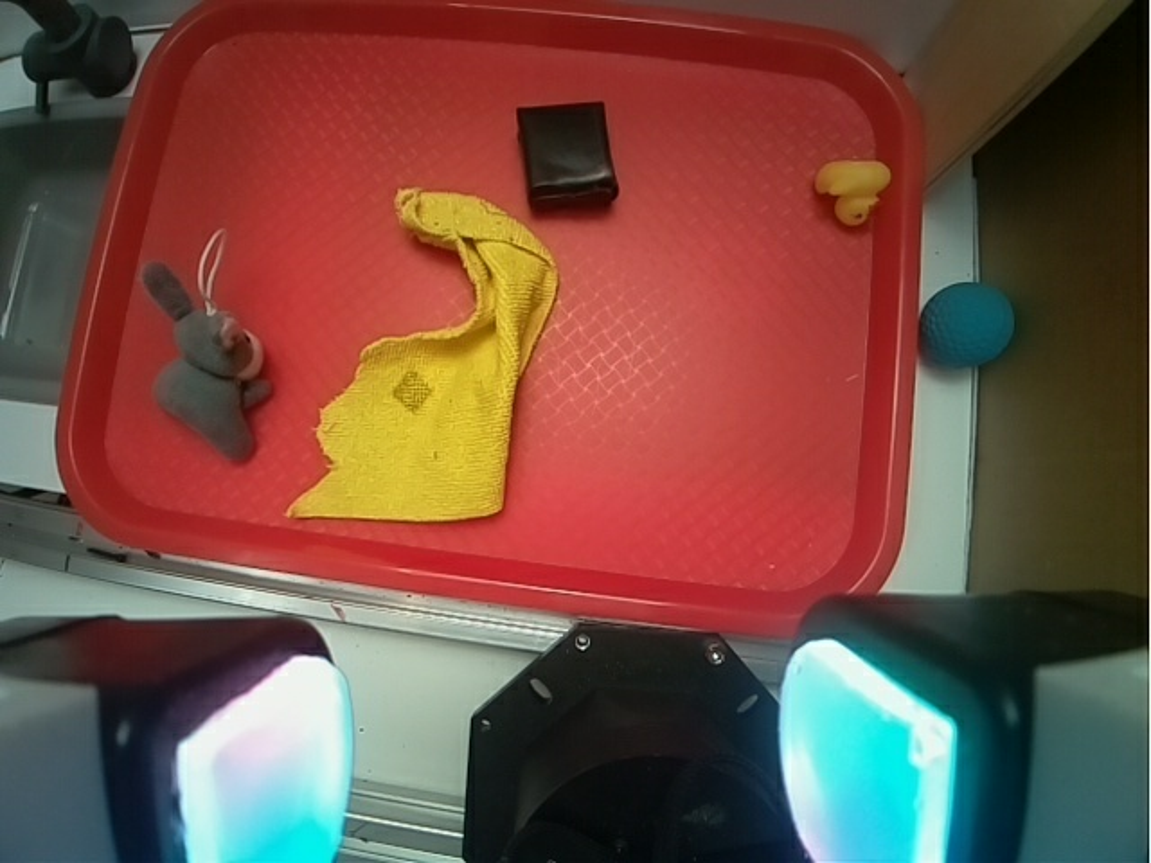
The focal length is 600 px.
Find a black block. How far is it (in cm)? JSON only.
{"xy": [565, 155], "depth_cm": 27.7}
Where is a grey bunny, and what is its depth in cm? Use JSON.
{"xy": [207, 371], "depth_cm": 26.3}
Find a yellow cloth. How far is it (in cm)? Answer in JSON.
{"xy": [439, 387], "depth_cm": 27.0}
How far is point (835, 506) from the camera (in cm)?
27.2
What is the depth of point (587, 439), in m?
0.276
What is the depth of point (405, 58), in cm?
30.0
